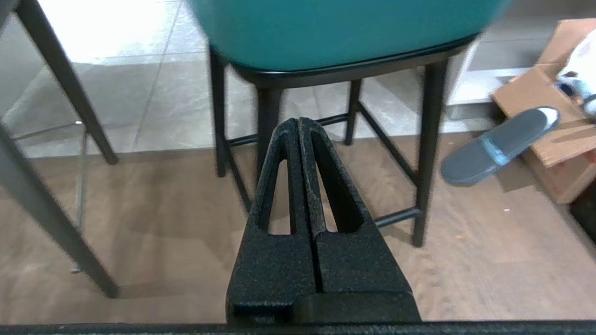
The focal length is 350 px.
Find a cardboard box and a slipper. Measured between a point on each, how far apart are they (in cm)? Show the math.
Cardboard box: pixel (550, 102), depth ≈ 85.4 cm
Slipper: pixel (499, 143), depth ≈ 87.1 cm
Gap in the image plane ≈ 15.5 cm
Depth gap = 87.1 − 85.4 = 1.7 cm
Straight-line distance = √(gap in the image plane² + depth gap²) = √(15.5² + 1.7²) = 15.6 cm
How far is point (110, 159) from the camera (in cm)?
100.8
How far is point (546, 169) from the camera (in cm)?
91.2
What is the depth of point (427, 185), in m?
0.67
